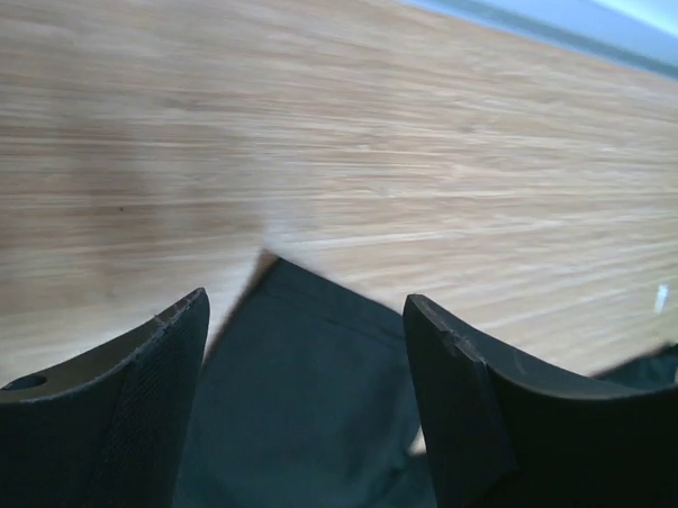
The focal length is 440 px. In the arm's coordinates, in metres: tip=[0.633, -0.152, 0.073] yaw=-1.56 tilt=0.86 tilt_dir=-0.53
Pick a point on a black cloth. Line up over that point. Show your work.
Black cloth: at (304, 423)
Spot straight below the gripper: (254, 267)
Offset right in the image ≈ 0.023 m
Offset up in the image ≈ -0.079 m
Image right, in the arm's axes = (cos(yaw), sin(yaw)) = (cos(-1.56), sin(-1.56)) = (0.011, -1.000)
Image up, in the arm's axes = (-sin(yaw), cos(yaw)) = (1.000, 0.011)
Move = offset right × image right + offset up × image up = 0.023 × (0.011, -1.000) + (-0.079) × (1.000, 0.011) = (-0.079, -0.024) m
Target = tip + move = (0.633, -0.152) + (-0.079, -0.024) = (0.554, -0.176) m
Distance to move = √((-0.079)² + (-0.024)²) = 0.083 m
Lined up already (within 0.02 m)? 0.083 ≥ 0.02, so no
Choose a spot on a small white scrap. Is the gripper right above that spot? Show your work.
Small white scrap: at (661, 295)
Spot straight below the gripper: (254, 267)
Offset right in the image ≈ 0.417 m
Offset up in the image ≈ -0.077 m
Image right, in the arm's axes = (cos(yaw), sin(yaw)) = (cos(-1.56), sin(-1.56)) = (0.011, -1.000)
Image up, in the arm's axes = (-sin(yaw), cos(yaw)) = (1.000, 0.011)
Move = offset right × image right + offset up × image up = 0.417 × (0.011, -1.000) + (-0.077) × (1.000, 0.011) = (-0.072, -0.418) m
Target = tip + move = (0.633, -0.152) + (-0.072, -0.418) = (0.561, -0.570) m
Distance to move = √((-0.072)² + (-0.418)²) = 0.424 m
Lined up (within 0.02 m)? 0.424 ≥ 0.02, so no
